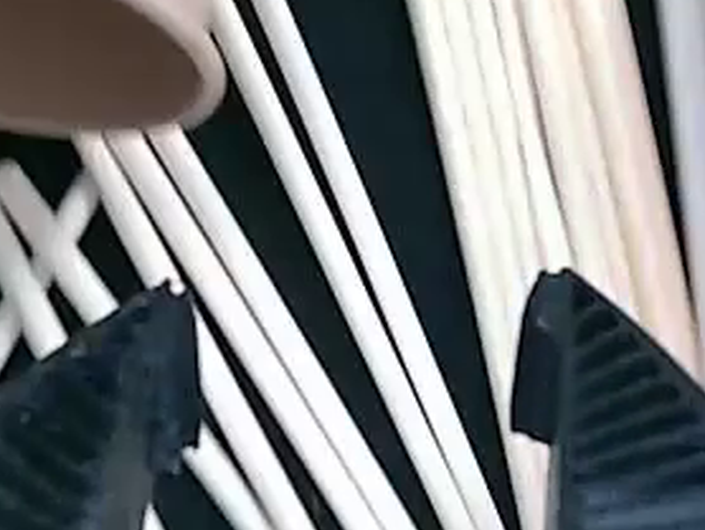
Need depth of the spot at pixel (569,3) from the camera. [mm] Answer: It's about 224 mm away.
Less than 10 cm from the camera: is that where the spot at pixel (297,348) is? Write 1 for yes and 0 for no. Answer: 0
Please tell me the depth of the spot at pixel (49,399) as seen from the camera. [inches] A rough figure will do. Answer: Looks like 4 in.
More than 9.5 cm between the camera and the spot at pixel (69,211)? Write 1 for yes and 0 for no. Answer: 1
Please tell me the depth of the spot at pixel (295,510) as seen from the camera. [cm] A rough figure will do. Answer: I'd say 21 cm.
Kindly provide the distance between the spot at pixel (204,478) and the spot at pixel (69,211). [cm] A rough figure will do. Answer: Just about 5 cm.
